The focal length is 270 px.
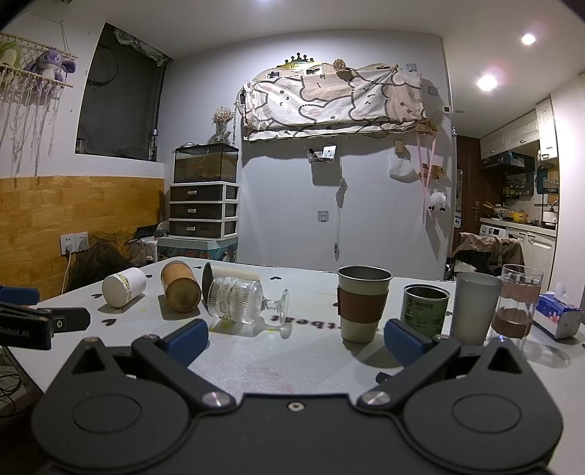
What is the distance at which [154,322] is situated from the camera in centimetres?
41.0

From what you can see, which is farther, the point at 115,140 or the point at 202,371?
the point at 115,140

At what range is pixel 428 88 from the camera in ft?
3.580

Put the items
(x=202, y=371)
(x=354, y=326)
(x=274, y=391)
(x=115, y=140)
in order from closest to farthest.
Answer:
(x=274, y=391)
(x=202, y=371)
(x=354, y=326)
(x=115, y=140)

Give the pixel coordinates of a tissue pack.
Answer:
(559, 314)

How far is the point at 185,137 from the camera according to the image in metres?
1.467

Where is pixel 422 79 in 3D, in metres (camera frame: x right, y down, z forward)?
(0.641, -0.901, 1.090)

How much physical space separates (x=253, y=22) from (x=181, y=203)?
3.635 feet

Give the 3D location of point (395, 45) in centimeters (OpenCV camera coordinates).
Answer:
(52.5, -113.2, 108.3)

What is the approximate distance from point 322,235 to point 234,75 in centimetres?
108.6

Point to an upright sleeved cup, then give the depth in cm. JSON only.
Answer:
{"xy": [362, 303], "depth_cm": 36.8}

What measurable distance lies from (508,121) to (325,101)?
2.157 meters

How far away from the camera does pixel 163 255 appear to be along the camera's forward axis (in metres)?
1.279

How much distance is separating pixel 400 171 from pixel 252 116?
816mm

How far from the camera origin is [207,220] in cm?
127.2

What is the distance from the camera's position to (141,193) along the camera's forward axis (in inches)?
54.00

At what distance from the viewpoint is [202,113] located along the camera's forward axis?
1.417 meters

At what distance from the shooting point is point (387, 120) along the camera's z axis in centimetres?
116.2

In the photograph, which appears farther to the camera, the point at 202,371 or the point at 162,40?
the point at 162,40
